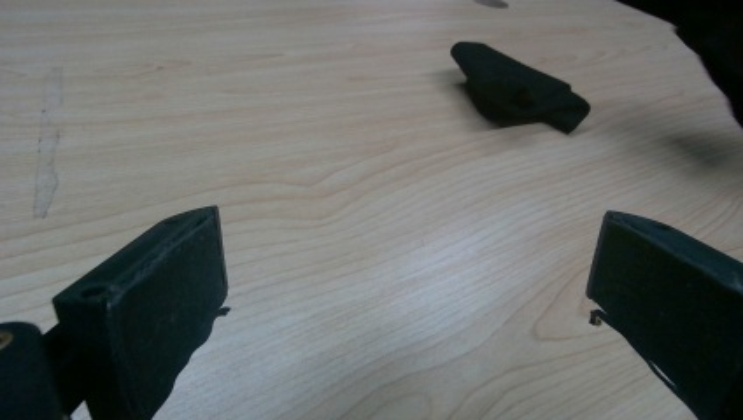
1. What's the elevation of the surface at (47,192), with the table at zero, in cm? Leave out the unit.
0.0
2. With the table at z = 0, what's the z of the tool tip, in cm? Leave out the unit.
5.4
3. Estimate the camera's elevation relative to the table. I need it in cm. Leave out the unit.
13.5
